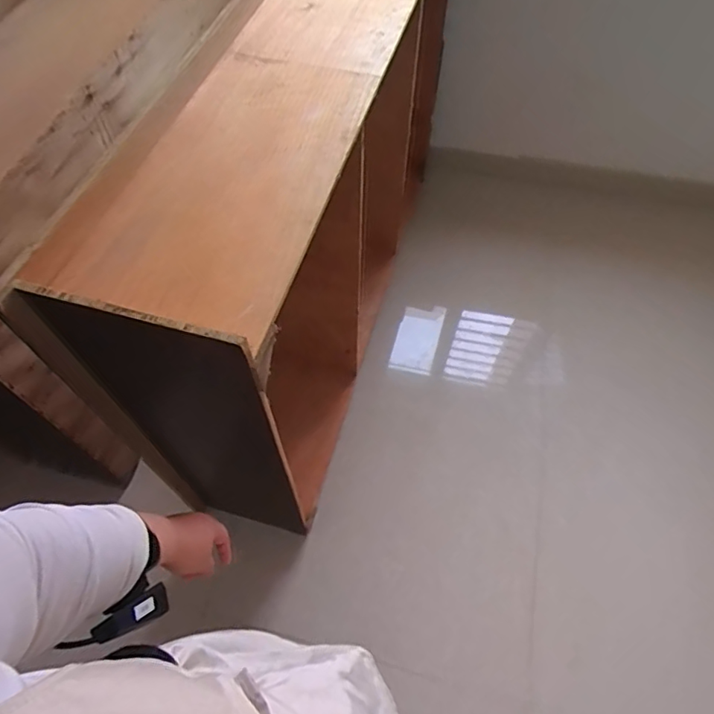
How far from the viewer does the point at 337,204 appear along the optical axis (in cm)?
105.3

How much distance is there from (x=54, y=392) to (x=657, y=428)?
85.51 inches

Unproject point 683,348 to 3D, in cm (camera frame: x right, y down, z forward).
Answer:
(128.9, -4.1, 212.3)

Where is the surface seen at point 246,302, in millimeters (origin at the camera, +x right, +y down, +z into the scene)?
(-140, -69, 655)

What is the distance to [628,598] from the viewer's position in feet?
4.557

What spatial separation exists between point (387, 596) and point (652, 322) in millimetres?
1597

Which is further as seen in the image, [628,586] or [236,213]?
[628,586]

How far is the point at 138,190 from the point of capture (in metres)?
0.756

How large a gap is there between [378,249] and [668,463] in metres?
1.478

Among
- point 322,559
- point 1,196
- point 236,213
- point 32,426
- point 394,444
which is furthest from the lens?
point 394,444

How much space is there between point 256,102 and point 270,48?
161mm

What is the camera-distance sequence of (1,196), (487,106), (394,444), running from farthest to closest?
(487,106) → (394,444) → (1,196)

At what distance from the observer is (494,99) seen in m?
1.836

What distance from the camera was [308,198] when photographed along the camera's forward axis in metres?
0.754

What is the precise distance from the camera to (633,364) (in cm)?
227.2

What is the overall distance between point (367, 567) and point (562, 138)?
5.464 feet

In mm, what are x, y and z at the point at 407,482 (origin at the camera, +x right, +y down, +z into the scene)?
(144, 357, 1555)

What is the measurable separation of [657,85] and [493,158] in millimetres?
584

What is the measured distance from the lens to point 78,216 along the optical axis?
27.99 inches

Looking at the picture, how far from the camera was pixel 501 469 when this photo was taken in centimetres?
157.1

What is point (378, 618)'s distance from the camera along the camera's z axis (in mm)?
1327

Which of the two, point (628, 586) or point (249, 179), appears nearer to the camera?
point (249, 179)

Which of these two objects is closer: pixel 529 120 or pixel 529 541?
pixel 529 541
